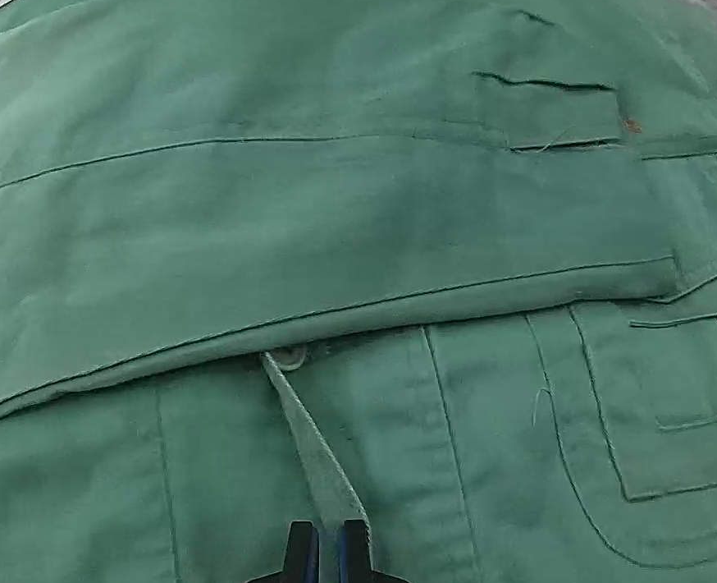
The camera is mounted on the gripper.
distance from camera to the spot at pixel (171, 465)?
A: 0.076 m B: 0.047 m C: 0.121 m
C

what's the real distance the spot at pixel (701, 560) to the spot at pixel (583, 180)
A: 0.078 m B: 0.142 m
B

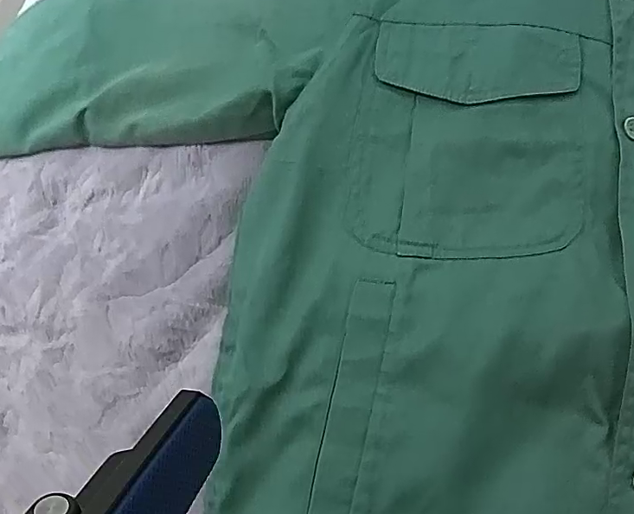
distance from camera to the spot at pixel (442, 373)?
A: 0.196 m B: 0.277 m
B

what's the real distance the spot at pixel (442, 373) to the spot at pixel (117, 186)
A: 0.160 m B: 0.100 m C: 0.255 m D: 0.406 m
C

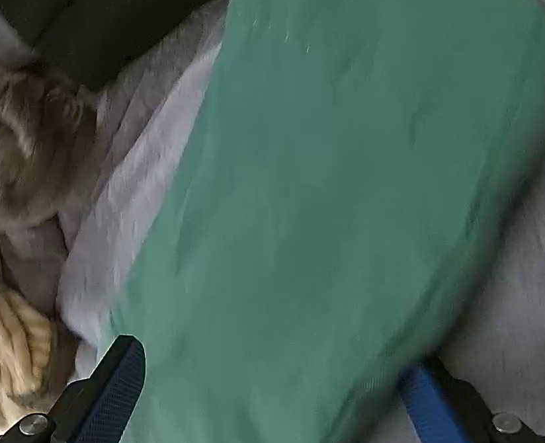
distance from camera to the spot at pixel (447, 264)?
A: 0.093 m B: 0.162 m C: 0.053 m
A

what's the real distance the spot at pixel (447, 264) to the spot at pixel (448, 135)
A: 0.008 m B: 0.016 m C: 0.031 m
C

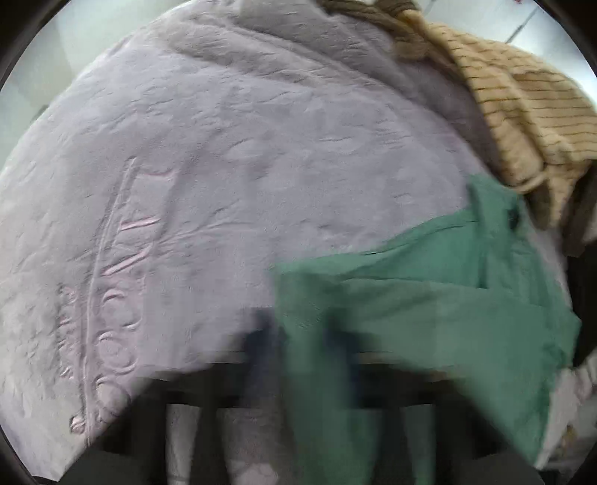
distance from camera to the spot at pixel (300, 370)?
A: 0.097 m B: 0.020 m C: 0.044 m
A

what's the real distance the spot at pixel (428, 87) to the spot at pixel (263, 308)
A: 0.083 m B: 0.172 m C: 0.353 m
C

